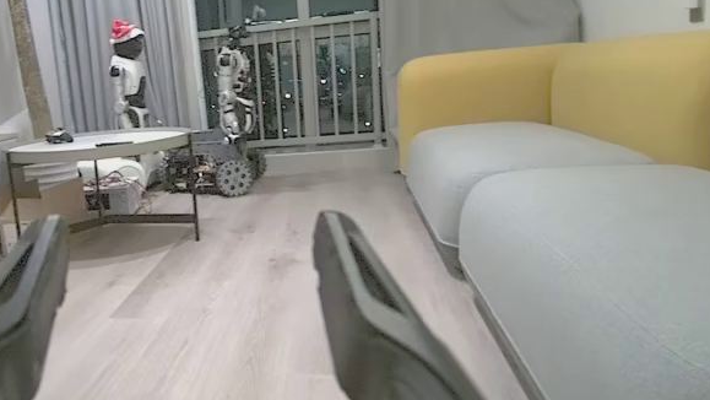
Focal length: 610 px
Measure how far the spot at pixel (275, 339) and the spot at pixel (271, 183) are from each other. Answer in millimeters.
2150mm.

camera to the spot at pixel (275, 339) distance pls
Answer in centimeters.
163.1cm.

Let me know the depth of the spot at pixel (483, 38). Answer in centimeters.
377.5cm.

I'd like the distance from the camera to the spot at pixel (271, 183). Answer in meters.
3.713m.

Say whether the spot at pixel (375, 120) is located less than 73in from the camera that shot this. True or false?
False.

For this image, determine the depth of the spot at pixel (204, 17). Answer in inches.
159.2in.

